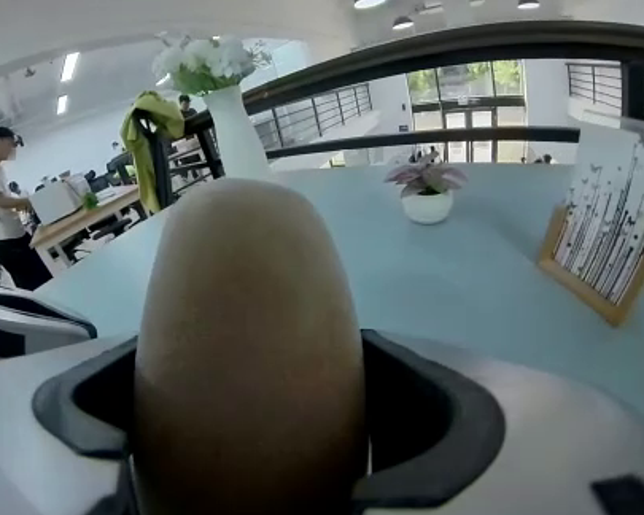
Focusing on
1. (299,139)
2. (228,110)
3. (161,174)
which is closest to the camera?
(228,110)

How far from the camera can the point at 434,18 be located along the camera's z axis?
3615 millimetres

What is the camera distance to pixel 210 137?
882 mm

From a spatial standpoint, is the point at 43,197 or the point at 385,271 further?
the point at 43,197

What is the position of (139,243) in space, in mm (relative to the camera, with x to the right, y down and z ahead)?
(-382, -16, 415)

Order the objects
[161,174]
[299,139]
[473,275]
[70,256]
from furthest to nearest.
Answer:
[299,139]
[70,256]
[161,174]
[473,275]

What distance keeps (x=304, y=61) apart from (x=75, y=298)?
501.9 centimetres

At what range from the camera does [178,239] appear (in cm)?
6.9

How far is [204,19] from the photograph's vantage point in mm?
1817

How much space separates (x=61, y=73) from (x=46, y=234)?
3.721 metres

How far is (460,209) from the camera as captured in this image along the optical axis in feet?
1.035

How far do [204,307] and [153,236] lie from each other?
19.78 inches

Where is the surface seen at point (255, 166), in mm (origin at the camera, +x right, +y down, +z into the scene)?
(-122, -171, 416)

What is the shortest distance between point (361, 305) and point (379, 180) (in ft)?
0.989

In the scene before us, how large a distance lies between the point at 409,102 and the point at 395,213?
20.938ft

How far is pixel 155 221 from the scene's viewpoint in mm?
513

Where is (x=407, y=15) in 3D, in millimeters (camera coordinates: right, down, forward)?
(2239, -5012, 3669)

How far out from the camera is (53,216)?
3.068 ft

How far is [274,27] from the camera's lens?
8.886 ft

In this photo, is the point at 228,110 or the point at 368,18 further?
the point at 368,18

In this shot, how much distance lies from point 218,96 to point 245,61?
0.267ft

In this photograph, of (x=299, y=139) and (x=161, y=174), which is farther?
(x=299, y=139)

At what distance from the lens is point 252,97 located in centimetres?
64.3
